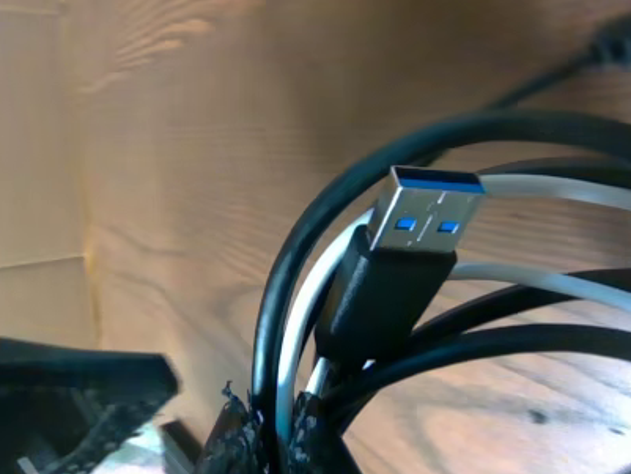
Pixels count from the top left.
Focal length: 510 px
The distance from the camera to the spot at pixel <177, 211> is 0.473 m.
Of the spot at pixel <249, 52> and the spot at pixel <150, 255>, nearest the camera position is the spot at pixel <249, 52>.
From the camera's viewpoint, the farther of the spot at pixel <579, 2> and the spot at pixel <337, 65> is the spot at pixel <337, 65>.
The Euclidean distance from the spot at pixel <579, 2> to the spot at pixel <490, 304> measures 0.107 m.
Looking through the camera, the spot at pixel <542, 22> is about 0.179 m away.
